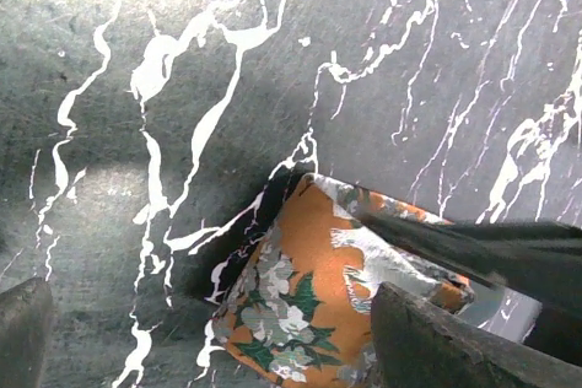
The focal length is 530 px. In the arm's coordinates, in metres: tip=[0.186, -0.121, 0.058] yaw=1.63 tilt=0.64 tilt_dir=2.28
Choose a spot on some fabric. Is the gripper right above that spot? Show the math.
Fabric: at (291, 319)
Where the gripper would land: (143, 223)
Error right in the picture ≈ 0.033 m
Error up in the picture ≈ -0.027 m
Picture right, in the arm's axes = (cos(yaw), sin(yaw)) = (cos(1.63), sin(1.63)) = (-0.059, 0.998)
Picture up, in the arm's axes = (-sin(yaw), cos(yaw)) = (-0.998, -0.059)
Move = error right × picture right + error up × picture up = 0.033 × (-0.059, 0.998) + (-0.027) × (-0.998, -0.059) = (0.025, 0.035) m
New position = tip + move = (0.186, -0.121) + (0.025, 0.035) = (0.211, -0.086) m
Length of the move = √(0.025² + 0.035²) = 0.043 m
Lined up (within 0.02 m)? 0.043 ≥ 0.02, so no
